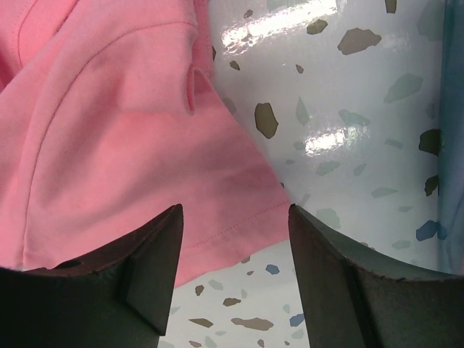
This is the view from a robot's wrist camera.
Please say if the pink t-shirt at (118, 130) is on the left or right of the tool.
Answer:
left
